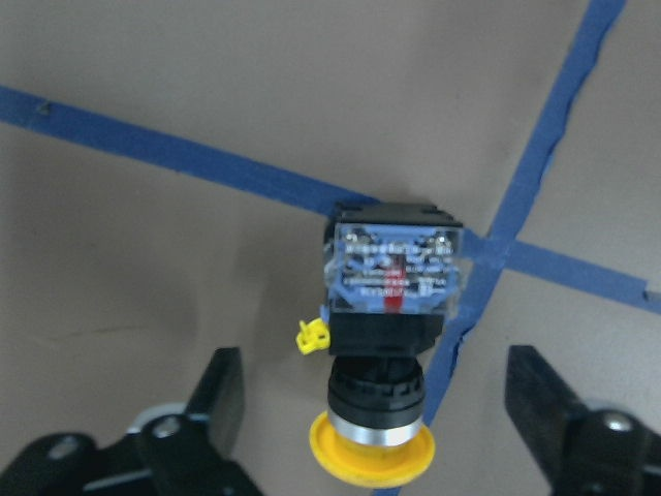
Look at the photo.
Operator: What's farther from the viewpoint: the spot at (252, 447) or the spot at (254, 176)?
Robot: The spot at (252, 447).
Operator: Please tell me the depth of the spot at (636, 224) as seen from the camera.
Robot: About 6.1 inches.
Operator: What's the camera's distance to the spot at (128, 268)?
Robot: About 5.9 inches.
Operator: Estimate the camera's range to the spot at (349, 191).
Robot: About 5.8 inches.
